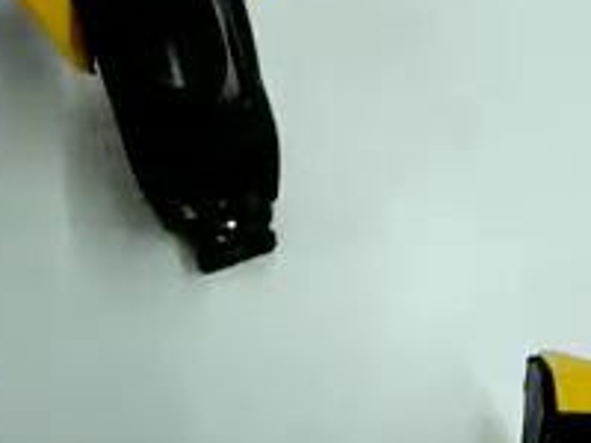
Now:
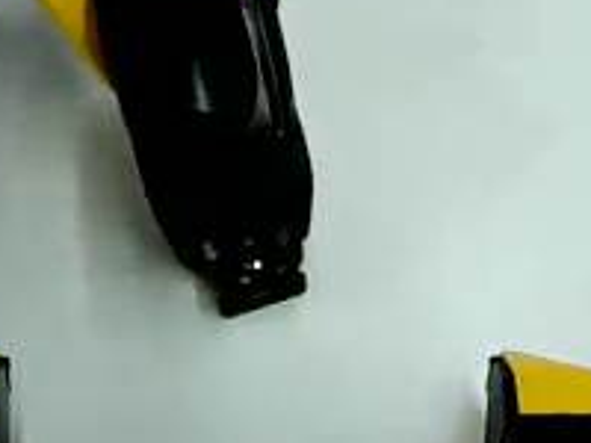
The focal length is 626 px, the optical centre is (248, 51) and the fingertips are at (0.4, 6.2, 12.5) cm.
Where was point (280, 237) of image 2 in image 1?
[250, 199]
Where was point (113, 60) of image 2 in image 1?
[96, 44]
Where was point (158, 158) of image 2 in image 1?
[139, 130]
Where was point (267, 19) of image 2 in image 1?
[234, 3]
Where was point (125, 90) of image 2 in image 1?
[107, 70]
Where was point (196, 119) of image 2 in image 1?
[171, 93]
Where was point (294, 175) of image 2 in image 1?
[262, 142]
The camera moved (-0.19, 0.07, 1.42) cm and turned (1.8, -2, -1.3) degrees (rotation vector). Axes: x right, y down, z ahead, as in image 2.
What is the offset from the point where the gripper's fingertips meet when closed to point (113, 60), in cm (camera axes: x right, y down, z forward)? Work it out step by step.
Same point in image 1: (96, 44)
Lens distortion: small
Corrected for the turn = (96, 44) rotated by (-1.8, 2, 1.3) degrees = (119, 60)
Parallax in x = 119 - 113 = 6 px, too small to triangulate
Estimated depth ≈ 16.1 cm
Right of the camera = (x - centre x) * depth / focal length = (113 - 248) * 16.1 / 626 = -3.5 cm
Down from the camera = (y - centre y) * depth / focal length = (60 - 51) * 16.1 / 626 = 0.2 cm
From the fingertips = (right, down, depth) - fingertips = (-3.5, 0.2, 16.1) - (0.4, 6.2, 12.5) = (-3.9, -6.0, 3.6) cm
Between the fingers? no
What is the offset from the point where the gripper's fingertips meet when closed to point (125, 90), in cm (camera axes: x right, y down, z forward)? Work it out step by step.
Same point in image 1: (107, 70)
Lens distortion: small
Corrected for the turn = (107, 70) rotated by (-1.8, 2, 1.3) degrees = (129, 87)
Parallax in x = 129 - 125 = 4 px, too small to triangulate
Estimated depth ≈ 15.9 cm
Right of the camera = (x - centre x) * depth / focal length = (125 - 248) * 15.9 / 626 = -3.1 cm
Down from the camera = (y - centre y) * depth / focal length = (90 - 51) * 15.9 / 626 = 1.0 cm
From the fingertips = (right, down, depth) - fingertips = (-3.1, 1.0, 15.9) - (0.4, 6.2, 12.5) = (-3.5, -5.2, 3.4) cm
Between the fingers? no
